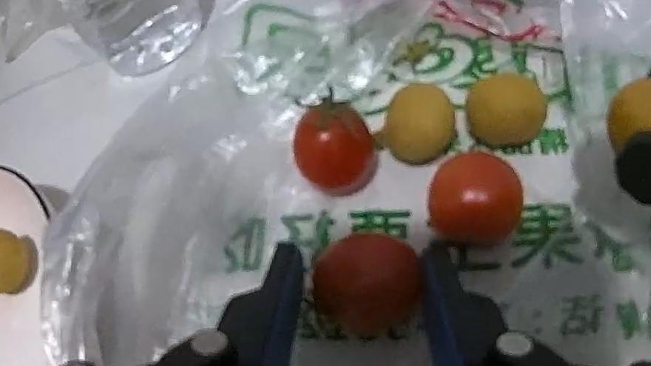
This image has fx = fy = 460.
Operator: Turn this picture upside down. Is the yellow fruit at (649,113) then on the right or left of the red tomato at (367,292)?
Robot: Left
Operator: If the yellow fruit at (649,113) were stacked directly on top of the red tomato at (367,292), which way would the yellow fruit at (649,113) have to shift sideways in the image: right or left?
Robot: Left
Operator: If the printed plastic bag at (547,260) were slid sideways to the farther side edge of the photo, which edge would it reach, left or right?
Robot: Left
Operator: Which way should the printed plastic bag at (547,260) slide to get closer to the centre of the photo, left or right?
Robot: Left
